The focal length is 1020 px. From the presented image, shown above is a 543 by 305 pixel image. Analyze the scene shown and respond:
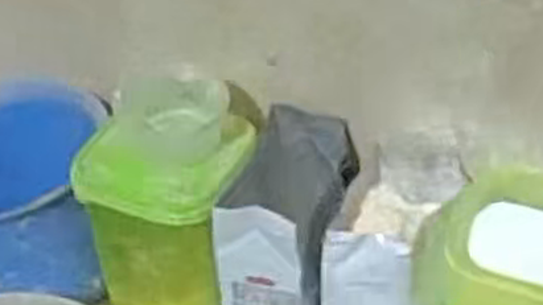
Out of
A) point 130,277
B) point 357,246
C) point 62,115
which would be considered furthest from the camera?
point 62,115

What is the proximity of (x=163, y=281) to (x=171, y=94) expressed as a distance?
121 mm

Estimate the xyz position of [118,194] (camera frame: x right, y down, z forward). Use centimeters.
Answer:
(-9.1, 2.5, 61.9)

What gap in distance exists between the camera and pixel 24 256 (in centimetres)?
67.8

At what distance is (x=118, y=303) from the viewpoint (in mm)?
695

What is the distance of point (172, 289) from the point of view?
2.161 feet

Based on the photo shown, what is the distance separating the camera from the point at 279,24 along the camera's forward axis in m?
0.630

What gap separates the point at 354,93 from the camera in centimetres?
64.1

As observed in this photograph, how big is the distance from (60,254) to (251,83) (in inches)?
6.72

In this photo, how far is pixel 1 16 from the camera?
2.342 ft

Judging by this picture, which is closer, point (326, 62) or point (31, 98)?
point (326, 62)

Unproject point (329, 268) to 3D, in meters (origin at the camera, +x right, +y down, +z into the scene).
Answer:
(0.034, 0.068, 0.598)

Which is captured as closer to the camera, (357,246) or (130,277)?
(357,246)

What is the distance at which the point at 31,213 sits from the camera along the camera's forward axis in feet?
2.180

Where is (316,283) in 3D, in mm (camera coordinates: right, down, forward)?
(27, 80, 622)

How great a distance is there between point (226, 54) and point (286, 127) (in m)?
0.062

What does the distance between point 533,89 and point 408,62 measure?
0.077 meters

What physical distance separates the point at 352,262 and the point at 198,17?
0.182 m

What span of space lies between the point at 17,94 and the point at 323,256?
0.279 metres

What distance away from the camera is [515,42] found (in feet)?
1.870

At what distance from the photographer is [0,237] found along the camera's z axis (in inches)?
26.24

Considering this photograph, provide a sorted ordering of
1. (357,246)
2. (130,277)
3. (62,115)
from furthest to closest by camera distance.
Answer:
(62,115) > (130,277) > (357,246)
